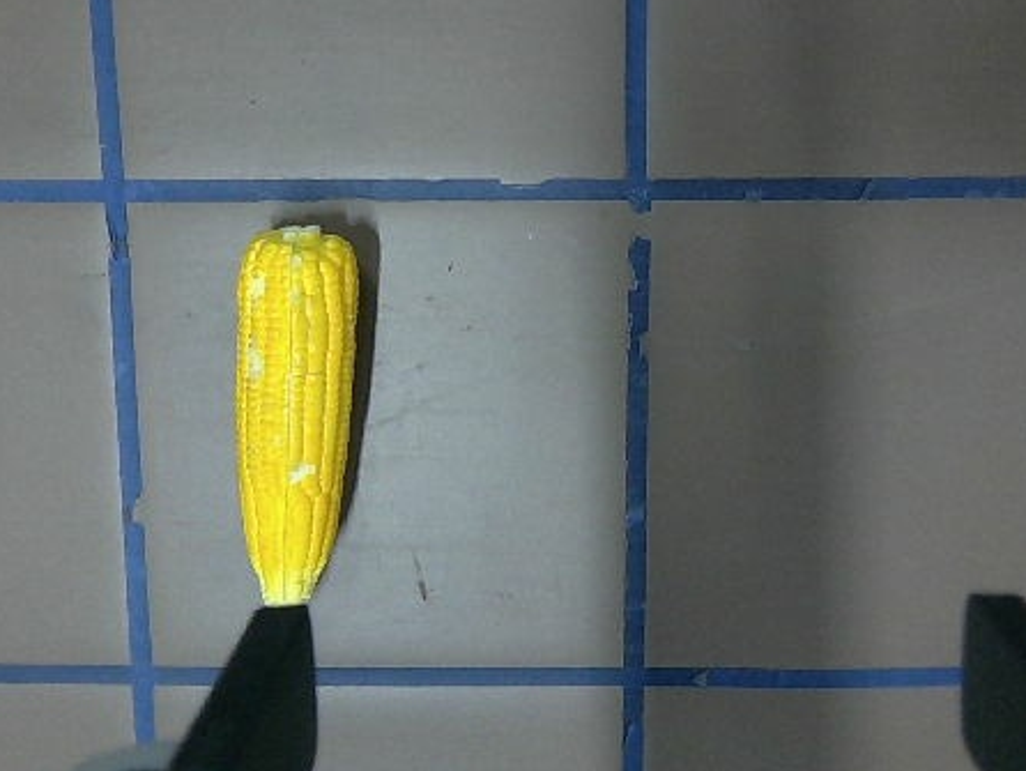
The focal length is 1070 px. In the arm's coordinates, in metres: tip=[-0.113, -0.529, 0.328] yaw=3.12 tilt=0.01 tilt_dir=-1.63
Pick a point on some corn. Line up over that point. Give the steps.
Corn: at (297, 275)
Where the gripper would land: (579, 297)
Gap right in the picture ~ -0.118 m
Gap up in the picture ~ 0.018 m
Picture right, in the arm's axes = (cos(yaw), sin(yaw)) = (cos(3.12), sin(3.12)) = (-1.000, 0.022)
Picture up, in the arm's axes = (-sin(yaw), cos(yaw)) = (-0.022, -1.000)
Move = gap right * picture right + gap up * picture up = -0.118 * (-1.000, 0.022) + 0.018 * (-0.022, -1.000) = (0.118, -0.021) m
Target = tip + move = (-0.113, -0.529) + (0.118, -0.021) = (0.005, -0.550) m
Length of the move = sqrt(0.118**2 + (-0.021)**2) = 0.120 m
Lined up before moving (within 0.02 m)? 0.120 >= 0.02, so no
